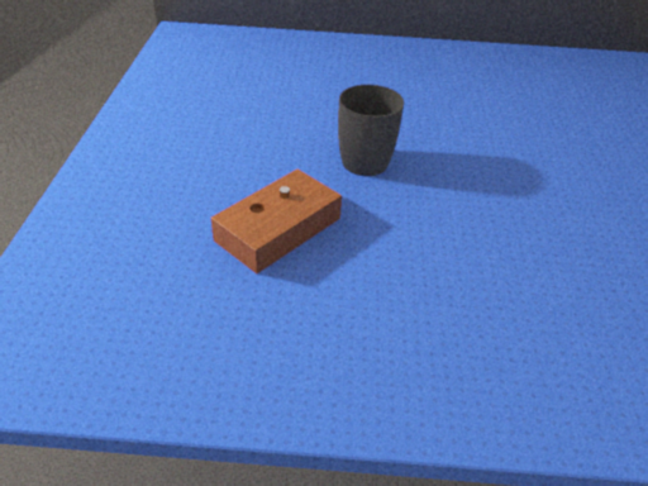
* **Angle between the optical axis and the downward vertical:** 47 degrees
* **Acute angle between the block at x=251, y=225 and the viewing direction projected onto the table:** 41 degrees
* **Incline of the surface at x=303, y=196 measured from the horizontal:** 0 degrees
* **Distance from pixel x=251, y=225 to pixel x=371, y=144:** 0.229 metres
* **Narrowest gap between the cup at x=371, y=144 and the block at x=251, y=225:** 0.084 metres
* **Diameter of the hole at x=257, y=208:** 0.021 metres
